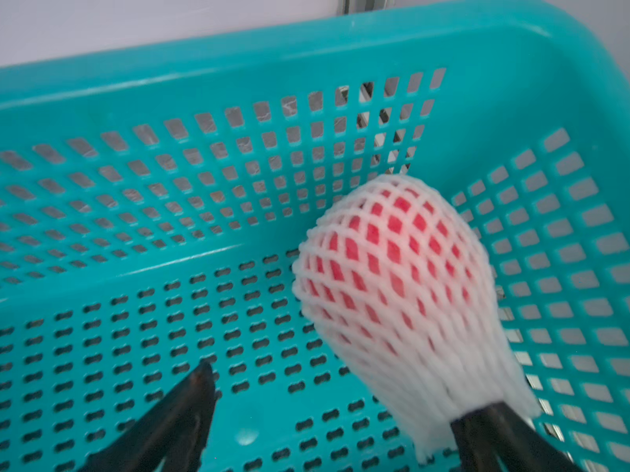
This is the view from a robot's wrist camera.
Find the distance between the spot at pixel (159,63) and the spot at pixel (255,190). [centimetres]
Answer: 6.8 centimetres
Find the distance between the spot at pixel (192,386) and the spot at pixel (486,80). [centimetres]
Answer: 15.9 centimetres
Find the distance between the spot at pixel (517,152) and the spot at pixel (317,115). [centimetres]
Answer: 9.5 centimetres
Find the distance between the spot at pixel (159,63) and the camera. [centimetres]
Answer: 8.5 centimetres
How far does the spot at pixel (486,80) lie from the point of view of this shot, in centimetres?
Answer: 11.0 centimetres
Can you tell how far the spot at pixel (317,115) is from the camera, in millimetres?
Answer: 109 millimetres
